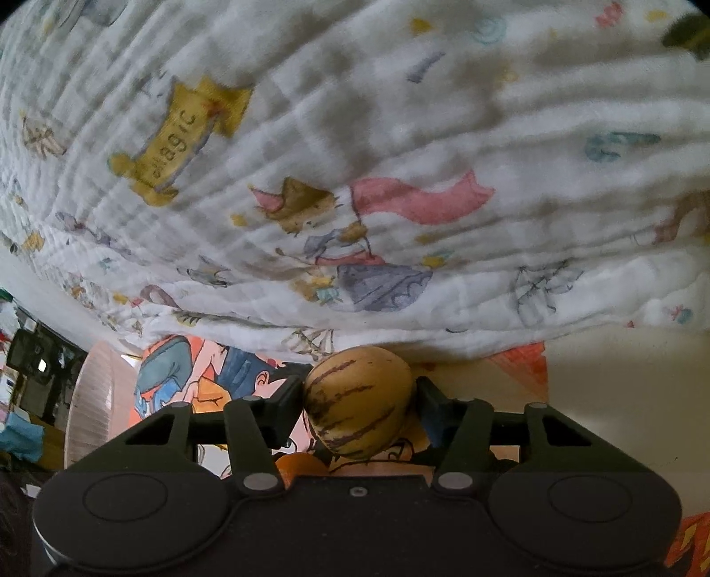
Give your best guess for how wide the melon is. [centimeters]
4.6 centimetres
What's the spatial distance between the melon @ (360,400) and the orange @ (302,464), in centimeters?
6.7 centimetres
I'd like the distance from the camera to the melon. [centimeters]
11.8 centimetres
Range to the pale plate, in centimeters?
81.6 centimetres
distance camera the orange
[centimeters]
15.6 centimetres
